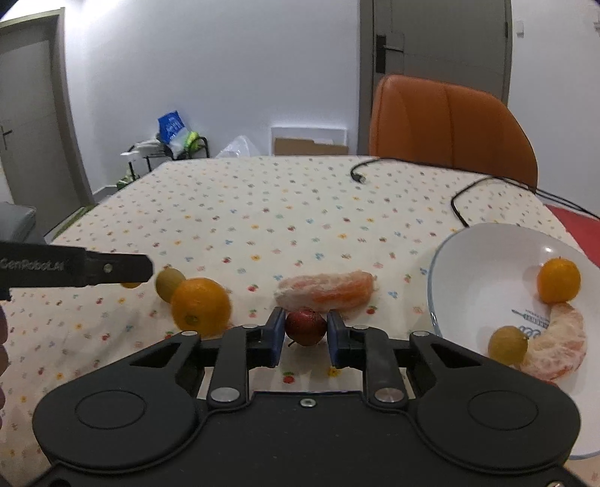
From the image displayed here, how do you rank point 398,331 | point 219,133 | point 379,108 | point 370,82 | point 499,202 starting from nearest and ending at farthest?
1. point 398,331
2. point 499,202
3. point 379,108
4. point 370,82
5. point 219,133

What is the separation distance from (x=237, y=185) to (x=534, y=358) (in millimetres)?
381

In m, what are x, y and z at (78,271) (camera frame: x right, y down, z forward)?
(-0.106, 0.011, 0.097)

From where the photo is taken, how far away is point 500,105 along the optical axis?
1.676ft

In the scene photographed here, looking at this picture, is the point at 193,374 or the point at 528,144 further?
the point at 528,144

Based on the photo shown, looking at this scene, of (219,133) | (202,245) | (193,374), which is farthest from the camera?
(219,133)

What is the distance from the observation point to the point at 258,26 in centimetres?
124.6

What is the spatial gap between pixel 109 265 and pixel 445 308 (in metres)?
0.19

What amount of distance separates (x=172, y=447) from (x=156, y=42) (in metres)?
2.23

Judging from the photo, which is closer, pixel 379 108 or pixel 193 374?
pixel 193 374

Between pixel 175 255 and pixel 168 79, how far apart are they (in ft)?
6.30

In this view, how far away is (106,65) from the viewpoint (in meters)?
1.46

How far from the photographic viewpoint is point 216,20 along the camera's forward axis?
1241 mm

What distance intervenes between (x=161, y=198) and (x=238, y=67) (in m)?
1.50

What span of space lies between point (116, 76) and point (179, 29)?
0.71 metres

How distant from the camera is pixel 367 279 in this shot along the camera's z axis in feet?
0.63

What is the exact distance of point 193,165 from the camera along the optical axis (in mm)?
470

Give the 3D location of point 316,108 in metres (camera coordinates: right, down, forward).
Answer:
(0.051, -0.823, 1.505)

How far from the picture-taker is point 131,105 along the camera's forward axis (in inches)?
65.23

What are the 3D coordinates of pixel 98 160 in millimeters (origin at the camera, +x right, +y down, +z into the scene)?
(-1994, -832, 2017)

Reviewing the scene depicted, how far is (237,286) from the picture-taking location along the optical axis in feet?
0.70

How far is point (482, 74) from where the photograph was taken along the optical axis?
1.13 meters

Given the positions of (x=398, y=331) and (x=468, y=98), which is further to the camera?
(x=468, y=98)
